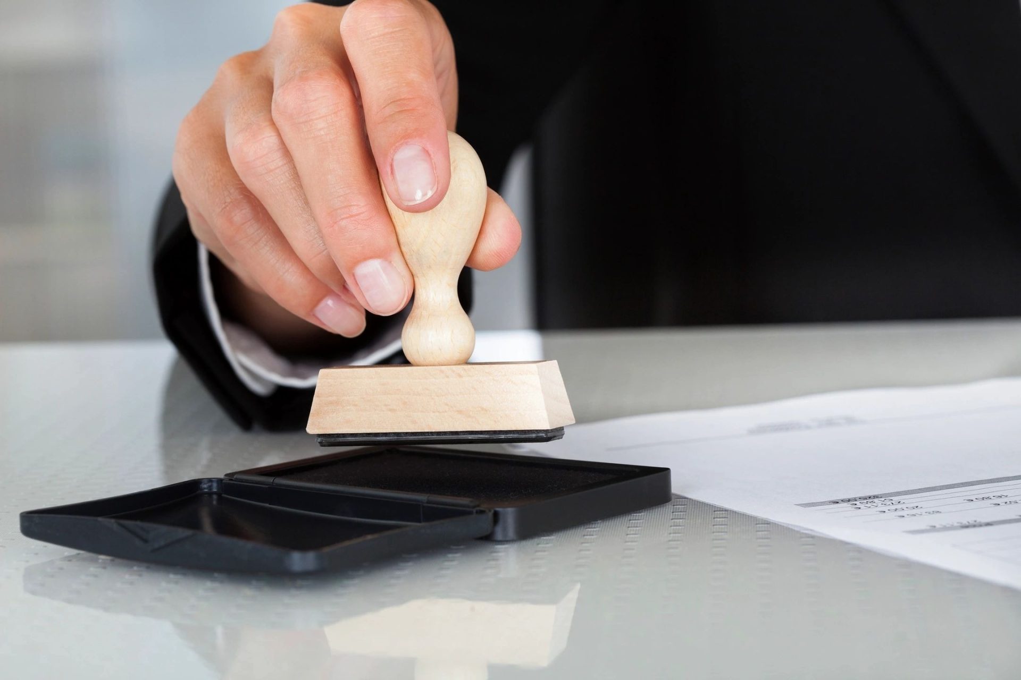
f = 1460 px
What is the distance between the camera and point 392,508?
[a] 28.3 cm
[b] 19.8 cm
[c] 13.8 cm
a
From this vantage point, how far off is point 352,185?
[a] 155.7 cm
[b] 35.6 cm
[c] 74.5 cm
b
Give me the depth of the wooden stamp handle.
[a] 34.6 cm
[b] 18.2 cm
a
I'm wondering how far point 352,185 is from the wooden stamp handle at 442,261.
[a] 6.5 cm
[b] 3.1 cm
b
How far is point 394,28 from where the picture was taken?
[a] 36.7 cm
[b] 24.4 cm
[c] 55.3 cm
a
is point 187,166 closer than 25 cm to the camera
[a] Yes
[b] No
b
